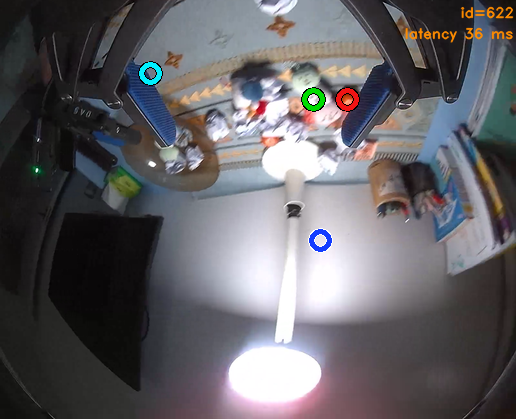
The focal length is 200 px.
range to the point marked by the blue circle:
477 mm
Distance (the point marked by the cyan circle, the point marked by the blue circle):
548 mm
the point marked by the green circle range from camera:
292 mm
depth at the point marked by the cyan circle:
287 mm
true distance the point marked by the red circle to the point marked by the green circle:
64 mm
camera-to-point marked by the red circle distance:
289 mm
